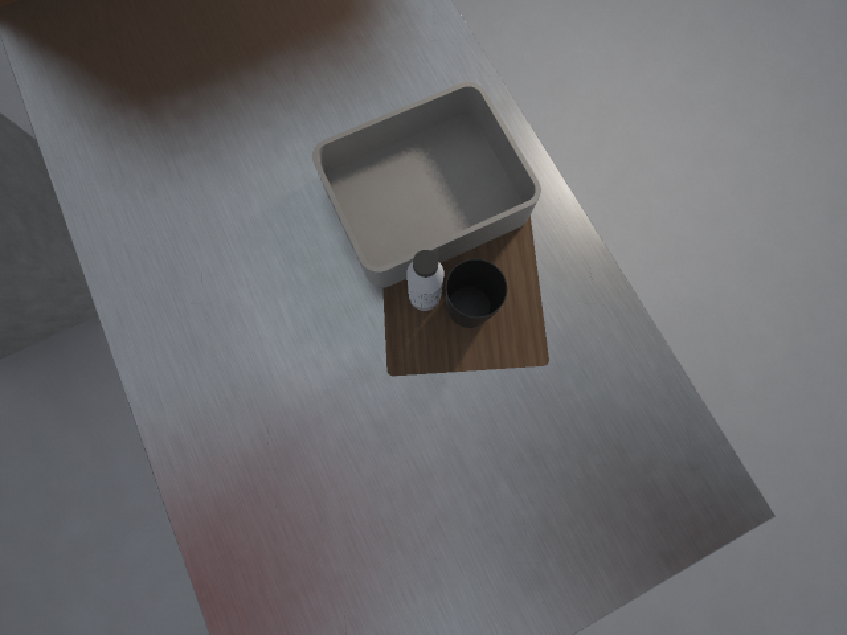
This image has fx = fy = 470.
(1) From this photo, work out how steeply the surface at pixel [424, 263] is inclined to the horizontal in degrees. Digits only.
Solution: 1
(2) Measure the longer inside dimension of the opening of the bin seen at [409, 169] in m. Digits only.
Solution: 0.255
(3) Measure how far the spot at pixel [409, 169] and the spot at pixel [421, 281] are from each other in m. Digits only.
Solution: 0.241
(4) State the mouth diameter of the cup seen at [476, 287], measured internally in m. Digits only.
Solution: 0.075
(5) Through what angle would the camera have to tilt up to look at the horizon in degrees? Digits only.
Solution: 77
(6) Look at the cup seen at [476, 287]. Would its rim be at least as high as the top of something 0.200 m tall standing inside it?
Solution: no
